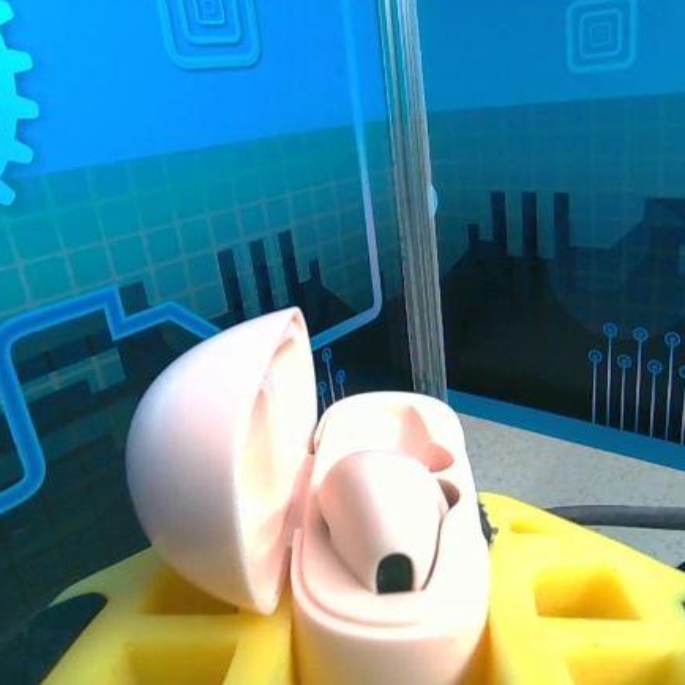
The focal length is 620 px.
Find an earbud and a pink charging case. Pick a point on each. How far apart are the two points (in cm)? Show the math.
Earbud: at (385, 507), depth ≈ 5.9 cm
Pink charging case: at (231, 455), depth ≈ 5.6 cm
Gap across the image ≈ 1.5 cm
Depth gap = 5.9 - 5.6 = 0.3 cm
Total distance = √(gap across the image² + depth gap²) = √(1.5² + 0.3²) = 1.5 cm
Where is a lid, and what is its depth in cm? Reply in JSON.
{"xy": [223, 423], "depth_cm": 5.9}
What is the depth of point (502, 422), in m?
0.849
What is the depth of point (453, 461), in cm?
7.6
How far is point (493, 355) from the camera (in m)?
0.886
